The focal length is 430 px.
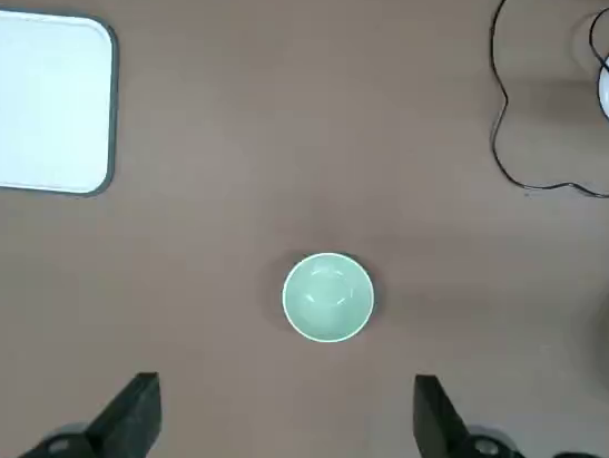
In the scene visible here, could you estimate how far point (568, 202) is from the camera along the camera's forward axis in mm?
599

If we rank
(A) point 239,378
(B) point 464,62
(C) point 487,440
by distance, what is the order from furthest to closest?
(A) point 239,378, (B) point 464,62, (C) point 487,440

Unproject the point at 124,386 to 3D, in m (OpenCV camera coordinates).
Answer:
(-0.271, 0.236, 0.644)

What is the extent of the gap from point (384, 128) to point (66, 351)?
57.1 centimetres

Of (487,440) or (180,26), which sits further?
(180,26)

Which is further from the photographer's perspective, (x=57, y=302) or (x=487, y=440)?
(x=57, y=302)

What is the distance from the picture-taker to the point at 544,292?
60.9 centimetres

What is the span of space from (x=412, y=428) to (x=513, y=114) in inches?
18.73

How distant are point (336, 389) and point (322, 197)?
283 mm

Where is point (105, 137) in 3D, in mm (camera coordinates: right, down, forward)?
(-280, -128, 614)

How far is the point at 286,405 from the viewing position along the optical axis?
63.6 cm

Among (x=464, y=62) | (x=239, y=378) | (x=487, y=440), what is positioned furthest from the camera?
(x=239, y=378)

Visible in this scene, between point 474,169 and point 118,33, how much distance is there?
532 mm

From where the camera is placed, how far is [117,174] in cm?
62.3

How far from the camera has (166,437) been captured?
647 mm

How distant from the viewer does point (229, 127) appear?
0.612 m

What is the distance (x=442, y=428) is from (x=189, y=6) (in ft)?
2.105

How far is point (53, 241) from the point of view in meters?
0.633

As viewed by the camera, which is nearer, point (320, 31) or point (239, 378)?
point (320, 31)

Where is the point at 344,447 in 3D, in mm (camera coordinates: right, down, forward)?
(60, 329, 637)

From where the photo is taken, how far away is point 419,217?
0.610 m

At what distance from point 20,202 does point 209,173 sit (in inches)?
11.08

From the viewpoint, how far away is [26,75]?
0.613 m
